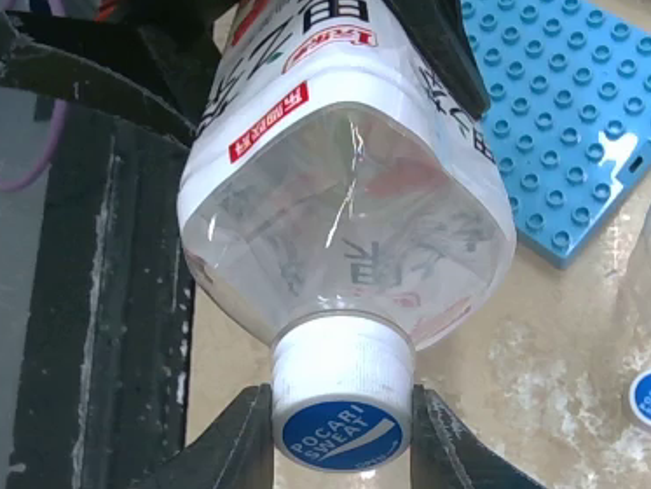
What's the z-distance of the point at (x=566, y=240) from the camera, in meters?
0.343 m from the camera.
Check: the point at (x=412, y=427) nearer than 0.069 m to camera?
no
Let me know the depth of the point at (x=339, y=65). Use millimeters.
I'd estimate 159 mm.
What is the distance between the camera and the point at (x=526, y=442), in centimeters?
Roughly 33.2 cm from the viewpoint.
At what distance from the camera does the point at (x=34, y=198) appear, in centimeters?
The point at (x=34, y=198) sits about 46.6 cm away.
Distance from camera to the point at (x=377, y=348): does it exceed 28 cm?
no
